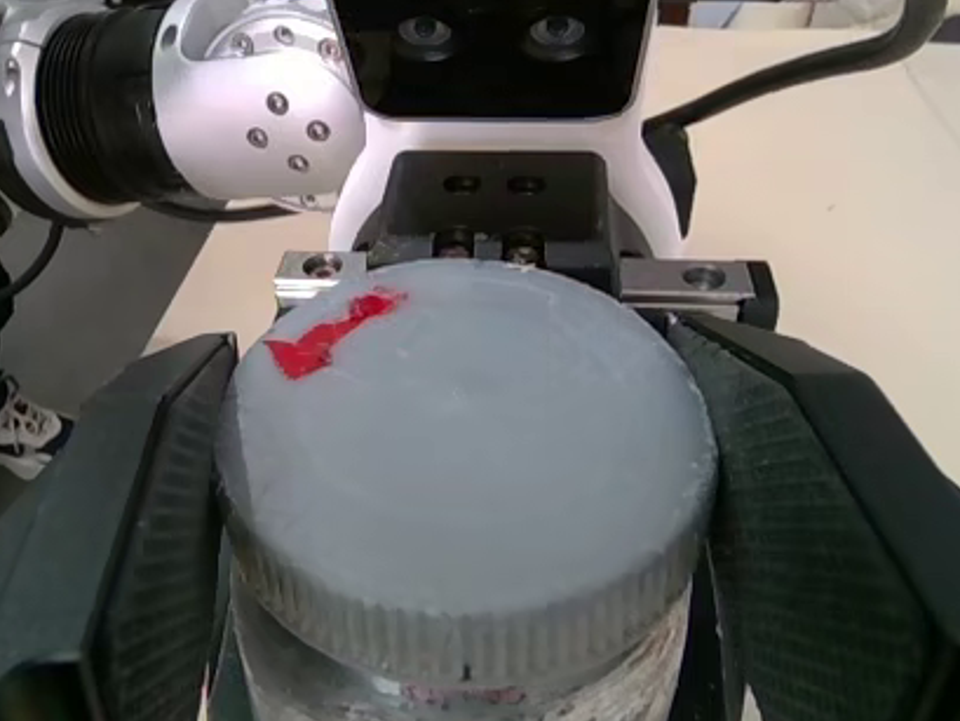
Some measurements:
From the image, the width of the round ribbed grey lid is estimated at 4 cm.
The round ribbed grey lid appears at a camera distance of 8 cm.
